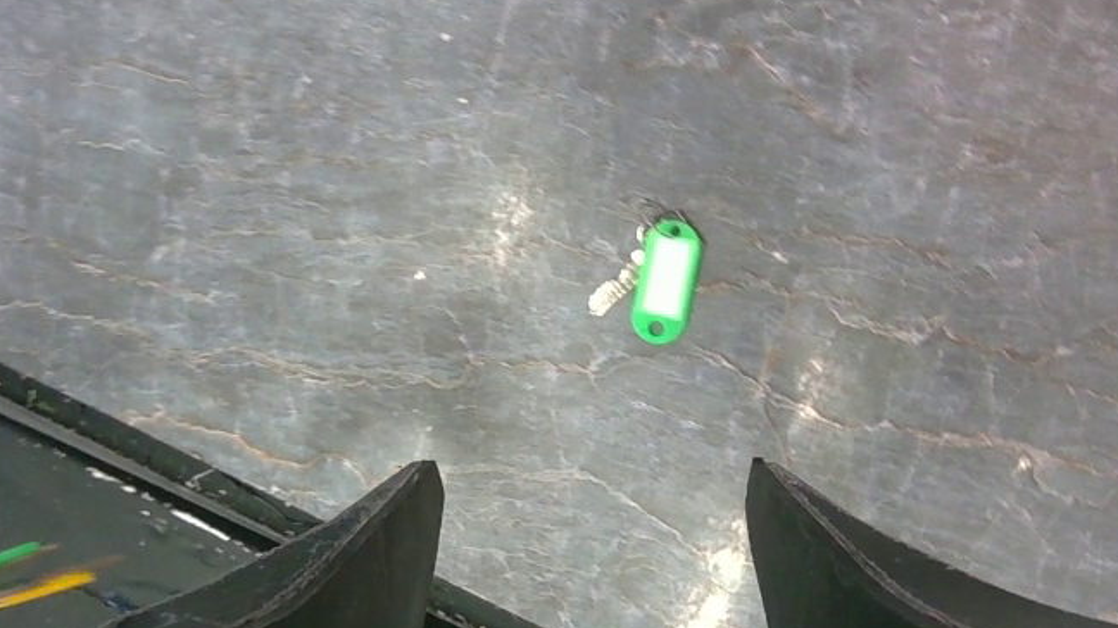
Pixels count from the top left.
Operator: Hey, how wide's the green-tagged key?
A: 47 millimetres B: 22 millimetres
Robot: B: 22 millimetres
